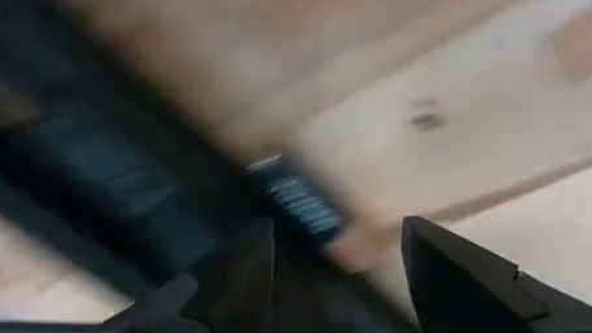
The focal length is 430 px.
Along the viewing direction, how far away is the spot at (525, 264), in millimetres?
It's about 154 mm away.

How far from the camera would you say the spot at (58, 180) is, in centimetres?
The depth is 12.7 cm.

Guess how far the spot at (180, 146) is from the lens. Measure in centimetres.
Roughly 12.6 cm from the viewpoint.

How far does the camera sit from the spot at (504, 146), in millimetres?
About 122 mm.

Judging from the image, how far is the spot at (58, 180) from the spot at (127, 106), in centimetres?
Looks like 3.2 cm.

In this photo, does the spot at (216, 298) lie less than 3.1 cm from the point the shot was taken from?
No

